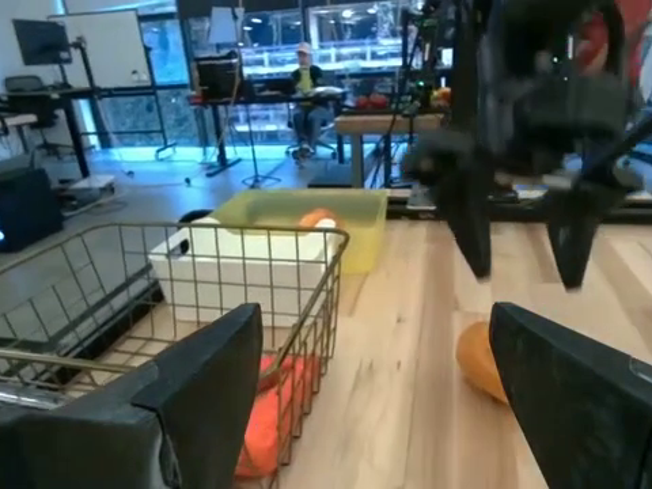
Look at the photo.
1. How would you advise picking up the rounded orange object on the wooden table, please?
Grip its sides gently
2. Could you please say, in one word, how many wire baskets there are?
One
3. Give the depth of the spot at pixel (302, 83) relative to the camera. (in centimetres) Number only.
376.1
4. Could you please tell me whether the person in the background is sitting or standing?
Sitting down
